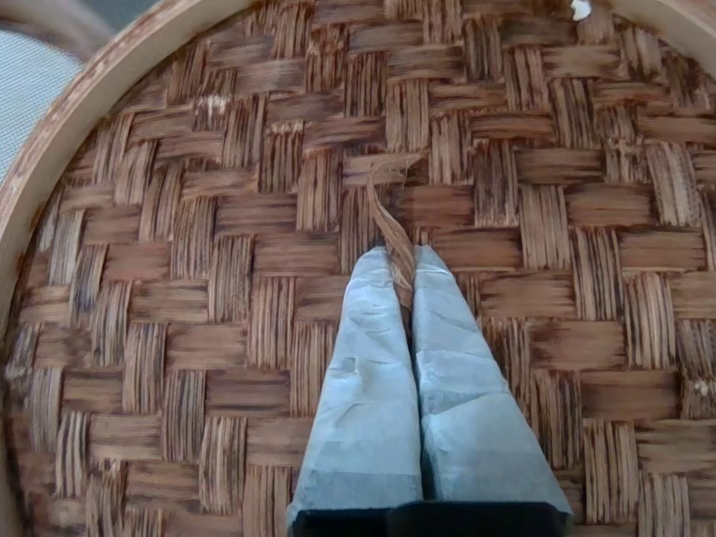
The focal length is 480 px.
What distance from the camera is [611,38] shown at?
0.531 ft

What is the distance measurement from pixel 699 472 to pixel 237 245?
151mm

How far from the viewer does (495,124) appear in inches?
6.25

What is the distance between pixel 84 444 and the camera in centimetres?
15.4

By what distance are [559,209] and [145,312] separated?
0.138 m

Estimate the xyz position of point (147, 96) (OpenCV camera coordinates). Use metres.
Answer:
(-0.081, -0.065, 0.184)

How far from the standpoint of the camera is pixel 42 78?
0.974ft

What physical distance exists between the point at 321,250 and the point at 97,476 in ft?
0.329

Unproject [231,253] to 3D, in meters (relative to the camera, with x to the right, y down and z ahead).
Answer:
(-0.042, -0.005, 0.161)

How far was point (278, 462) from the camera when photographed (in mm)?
144

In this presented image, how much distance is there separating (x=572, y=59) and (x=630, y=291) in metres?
0.079

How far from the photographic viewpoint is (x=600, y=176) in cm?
15.3

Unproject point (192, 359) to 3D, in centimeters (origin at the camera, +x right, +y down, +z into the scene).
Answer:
(-5.4, 2.9, 15.6)

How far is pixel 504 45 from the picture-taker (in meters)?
0.165

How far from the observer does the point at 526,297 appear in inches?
5.80

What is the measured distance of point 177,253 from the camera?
165 mm

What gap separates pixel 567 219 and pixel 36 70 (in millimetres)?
322
